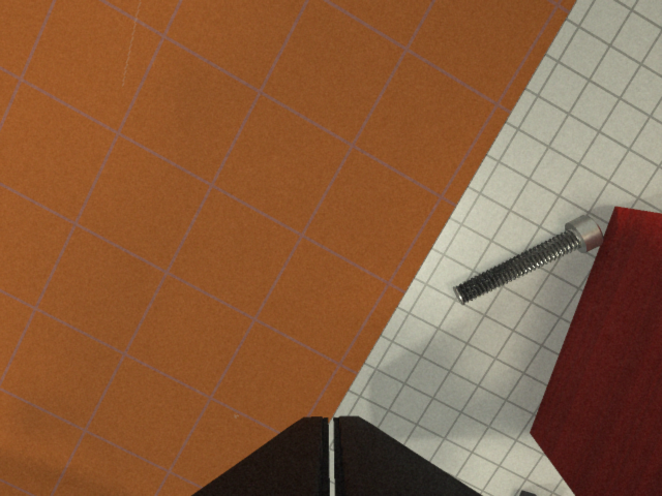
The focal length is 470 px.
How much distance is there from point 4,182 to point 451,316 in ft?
0.36

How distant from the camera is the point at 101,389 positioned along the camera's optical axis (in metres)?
0.12

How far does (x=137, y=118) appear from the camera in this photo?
10.6 cm

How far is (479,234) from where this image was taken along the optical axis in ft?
0.36

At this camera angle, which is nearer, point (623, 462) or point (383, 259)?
point (623, 462)

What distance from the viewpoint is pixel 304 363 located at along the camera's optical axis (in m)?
0.12

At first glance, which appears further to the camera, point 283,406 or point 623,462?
point 283,406

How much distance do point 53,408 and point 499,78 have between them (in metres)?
0.13

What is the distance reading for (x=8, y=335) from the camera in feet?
0.38

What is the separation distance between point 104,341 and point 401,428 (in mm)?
77

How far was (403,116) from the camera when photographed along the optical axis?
0.11 meters

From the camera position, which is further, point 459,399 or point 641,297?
point 459,399

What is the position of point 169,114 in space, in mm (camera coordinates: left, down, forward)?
(36, -30, 106)

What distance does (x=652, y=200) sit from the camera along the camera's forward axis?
0.11 meters

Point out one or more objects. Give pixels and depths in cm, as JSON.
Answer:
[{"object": "bolt", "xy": [572, 238], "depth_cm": 10.5}]

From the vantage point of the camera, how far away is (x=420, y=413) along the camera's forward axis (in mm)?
118

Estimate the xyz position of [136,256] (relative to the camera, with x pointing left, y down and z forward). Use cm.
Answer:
(4.6, 0.2, 11.2)

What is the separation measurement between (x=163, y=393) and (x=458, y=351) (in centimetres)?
7.4
